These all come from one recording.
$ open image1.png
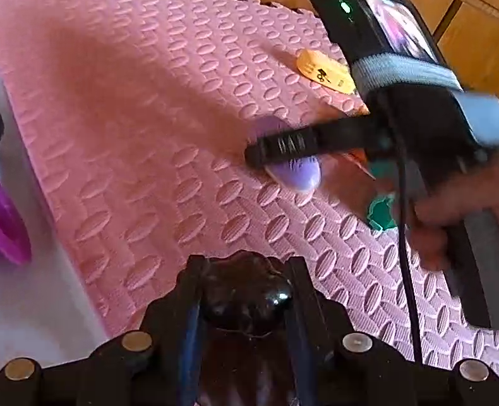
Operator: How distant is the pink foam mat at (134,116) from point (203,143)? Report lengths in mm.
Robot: roughly 60 mm
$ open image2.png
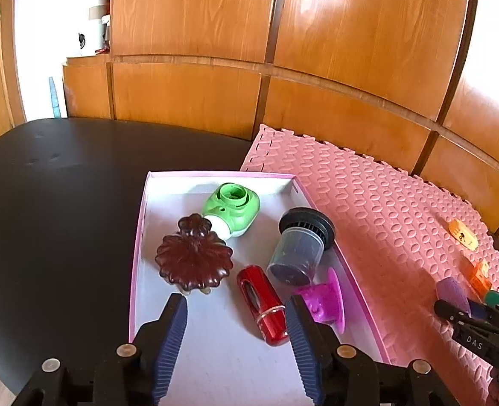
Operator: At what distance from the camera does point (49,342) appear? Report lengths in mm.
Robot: Point (49,342) sits about 171 mm away.
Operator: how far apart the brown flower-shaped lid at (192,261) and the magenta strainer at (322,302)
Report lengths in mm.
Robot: About 108 mm apart.
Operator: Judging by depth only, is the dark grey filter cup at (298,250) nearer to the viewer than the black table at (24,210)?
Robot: yes
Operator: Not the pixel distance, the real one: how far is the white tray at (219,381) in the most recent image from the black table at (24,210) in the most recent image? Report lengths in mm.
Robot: Just about 389 mm.
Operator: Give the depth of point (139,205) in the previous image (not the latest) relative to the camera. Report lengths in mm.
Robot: Depth: 248 mm.
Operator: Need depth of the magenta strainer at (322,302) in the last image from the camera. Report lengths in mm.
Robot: Somewhere near 190 mm.
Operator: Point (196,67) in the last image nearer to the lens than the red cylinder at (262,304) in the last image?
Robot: no
